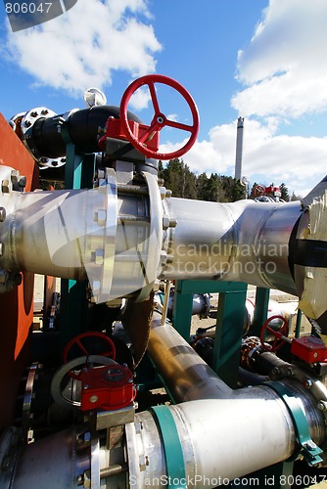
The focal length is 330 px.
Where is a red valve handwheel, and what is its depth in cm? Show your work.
Location: (159, 116)
Edges: (141, 76), (176, 156)
Apparent size = √((176 − 141)² + (156 − 76)²) = 87 px
True size ≈ 33.2 cm
Depth = focal length × true size / apparent size = 330 × 33.2 / 87 = 125.9 cm
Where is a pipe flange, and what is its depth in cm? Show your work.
Location: (102, 236)
Edges: (99, 301), (106, 168)
Apparent size = √((106 − 99)² + (301 − 168)²) = 133 px
True size ≈ 41.0 cm
Depth = focal length × true size / apparent size = 330 × 41.0 / 133 = 101.7 cm
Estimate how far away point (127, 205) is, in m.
1.07
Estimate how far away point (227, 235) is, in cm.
128.4
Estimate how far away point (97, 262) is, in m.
1.00
